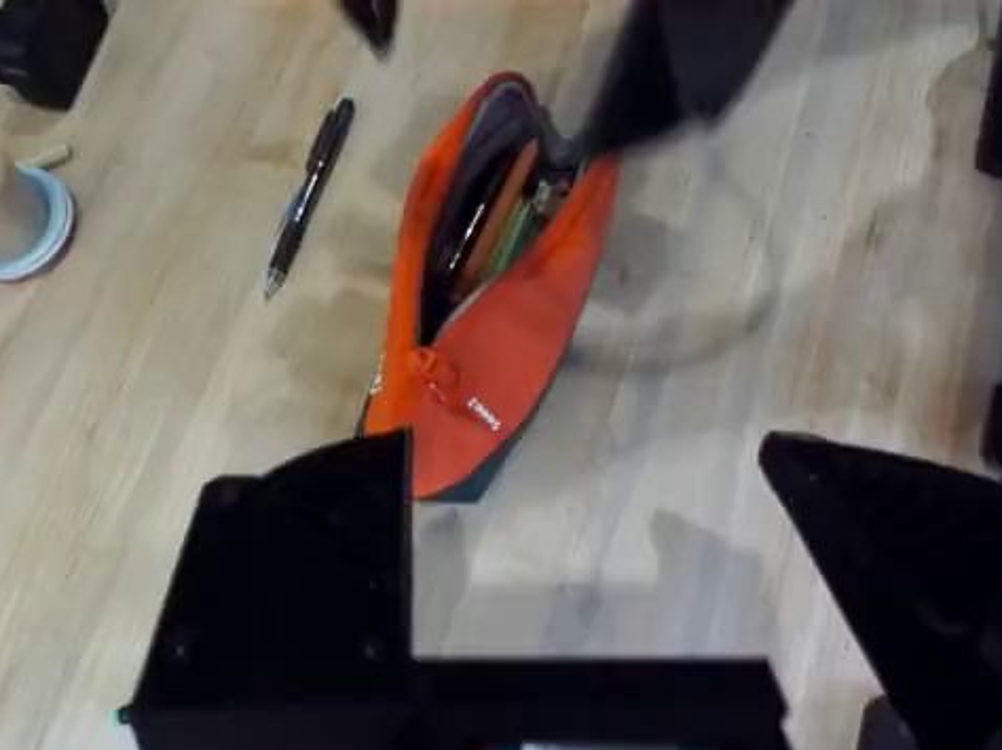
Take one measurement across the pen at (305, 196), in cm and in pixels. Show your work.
Real size ~ 14.5 cm
Endpoints: (264, 298), (347, 97)
Size in pixels = sqrt((347 - 264)**2 + (298 - 97)**2) = 217 px
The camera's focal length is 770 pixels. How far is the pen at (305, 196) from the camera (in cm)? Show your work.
Distance from the camera = focal length * real size / size in pixels = 770 * 14.5 / 217 = 51.5 cm
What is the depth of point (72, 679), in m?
0.412
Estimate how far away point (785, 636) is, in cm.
37.7
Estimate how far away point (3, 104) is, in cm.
54.6
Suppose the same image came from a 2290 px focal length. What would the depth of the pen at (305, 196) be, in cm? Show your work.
Distance from the camera = focal length * real size / size in pixels = 2290 * 14.5 / 217 = 153.0 cm
